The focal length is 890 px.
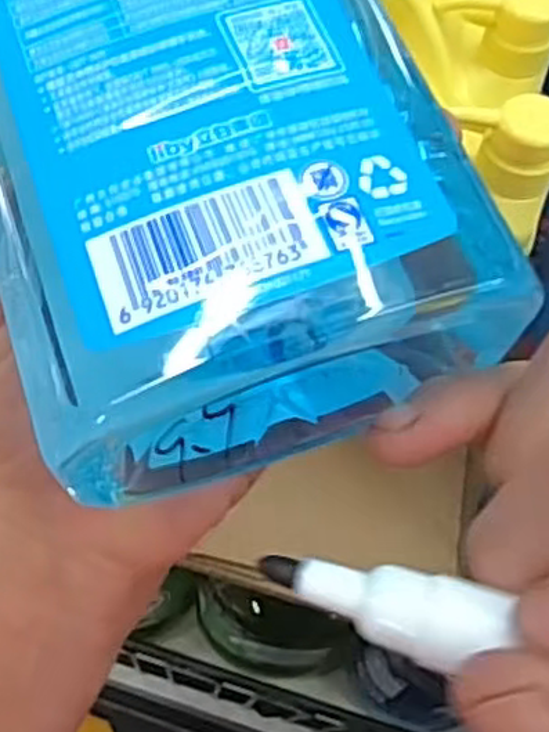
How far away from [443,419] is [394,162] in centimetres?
5.2

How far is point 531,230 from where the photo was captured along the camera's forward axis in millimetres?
408

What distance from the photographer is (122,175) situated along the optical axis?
5.98 inches

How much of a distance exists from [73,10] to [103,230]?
51mm

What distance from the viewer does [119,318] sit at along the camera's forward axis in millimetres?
144

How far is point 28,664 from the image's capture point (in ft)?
0.764

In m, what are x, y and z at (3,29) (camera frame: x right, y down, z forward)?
(-0.054, -0.067, 0.164)

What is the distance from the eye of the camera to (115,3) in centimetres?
16.4

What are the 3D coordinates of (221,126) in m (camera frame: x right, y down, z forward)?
(-0.010, -0.043, 0.154)

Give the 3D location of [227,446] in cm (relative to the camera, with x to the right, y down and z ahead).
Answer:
(-1.1, 1.6, 19.1)

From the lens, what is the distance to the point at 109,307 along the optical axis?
5.67 inches

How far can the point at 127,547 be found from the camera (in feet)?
0.708

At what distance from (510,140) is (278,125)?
24.2cm

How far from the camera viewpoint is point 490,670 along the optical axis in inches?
6.00

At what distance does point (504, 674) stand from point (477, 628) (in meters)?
0.012

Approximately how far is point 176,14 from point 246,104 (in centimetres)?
2.6

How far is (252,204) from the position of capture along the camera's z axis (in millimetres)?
149

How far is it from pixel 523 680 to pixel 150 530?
0.092 meters
